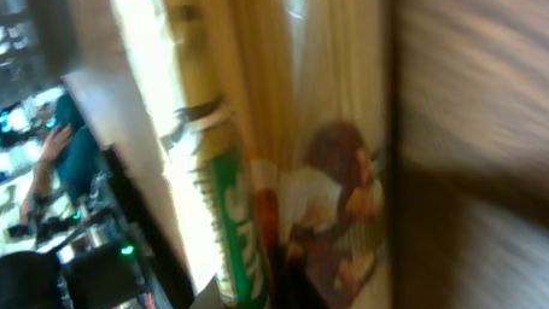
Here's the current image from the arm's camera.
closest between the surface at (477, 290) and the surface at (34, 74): The surface at (477, 290)
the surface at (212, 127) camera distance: 6.8 cm
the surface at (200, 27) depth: 6.8 cm
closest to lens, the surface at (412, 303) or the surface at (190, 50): The surface at (190, 50)
